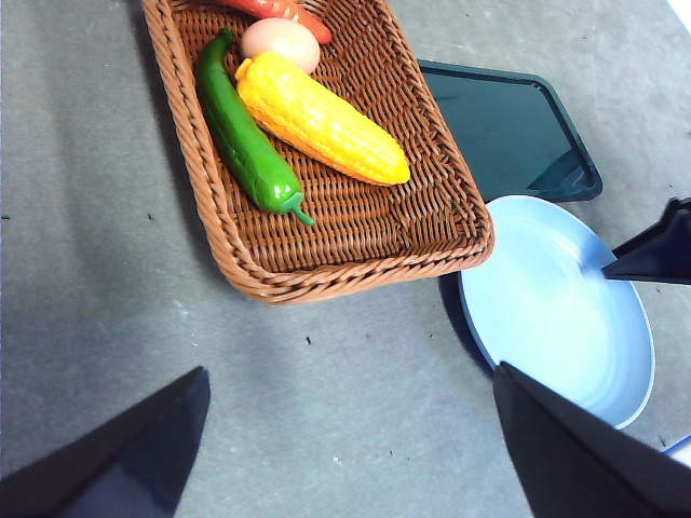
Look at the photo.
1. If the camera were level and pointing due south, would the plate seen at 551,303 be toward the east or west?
west
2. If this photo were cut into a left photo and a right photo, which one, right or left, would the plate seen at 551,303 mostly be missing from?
left
